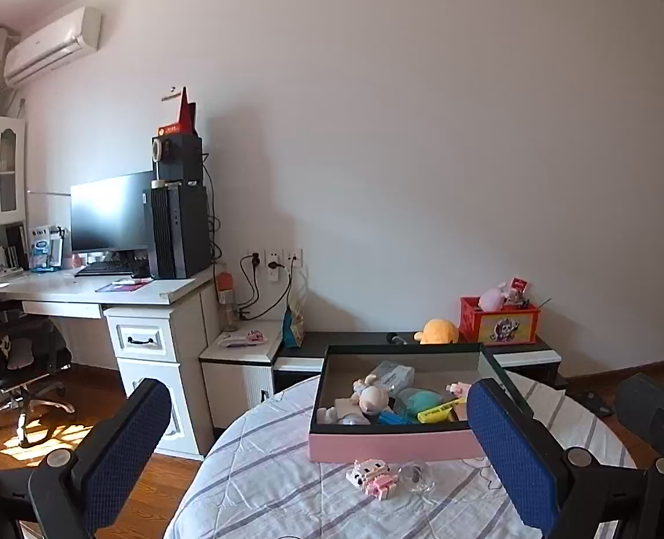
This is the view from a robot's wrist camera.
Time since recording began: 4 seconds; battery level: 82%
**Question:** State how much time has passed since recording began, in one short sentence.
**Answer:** 4 seconds have passed since recording began.

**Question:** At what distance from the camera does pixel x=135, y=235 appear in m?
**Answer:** 1.46

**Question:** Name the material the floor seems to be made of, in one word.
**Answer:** Wood

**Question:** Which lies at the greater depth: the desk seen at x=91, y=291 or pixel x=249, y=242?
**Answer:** pixel x=249, y=242

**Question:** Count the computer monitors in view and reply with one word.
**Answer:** One

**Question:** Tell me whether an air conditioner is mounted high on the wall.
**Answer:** Yes, at the upper left.

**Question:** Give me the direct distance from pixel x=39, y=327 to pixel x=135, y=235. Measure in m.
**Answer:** 0.65

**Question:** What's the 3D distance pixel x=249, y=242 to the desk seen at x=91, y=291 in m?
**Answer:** 0.74

